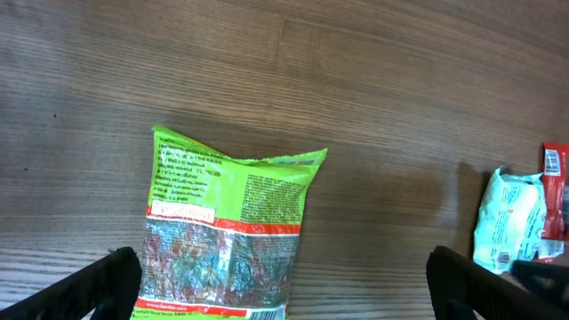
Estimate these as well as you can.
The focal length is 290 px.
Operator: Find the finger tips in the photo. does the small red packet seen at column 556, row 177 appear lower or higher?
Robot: The small red packet seen at column 556, row 177 is higher in the photo.
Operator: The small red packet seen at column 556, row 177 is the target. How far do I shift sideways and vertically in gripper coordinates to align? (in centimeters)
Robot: Move 34.4 centimeters right and 10.6 centimeters down.
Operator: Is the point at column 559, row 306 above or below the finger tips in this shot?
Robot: The point at column 559, row 306 appears below the finger tips in the shot.
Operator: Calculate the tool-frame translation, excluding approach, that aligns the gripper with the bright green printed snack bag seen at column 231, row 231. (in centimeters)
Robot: Move 4.3 centimeters left and 8.1 centimeters down.
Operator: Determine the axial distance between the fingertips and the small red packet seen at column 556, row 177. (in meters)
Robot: Approx. 0.247 meters.
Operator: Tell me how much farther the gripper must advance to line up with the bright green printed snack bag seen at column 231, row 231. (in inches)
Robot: Around 4.4 inches to go.
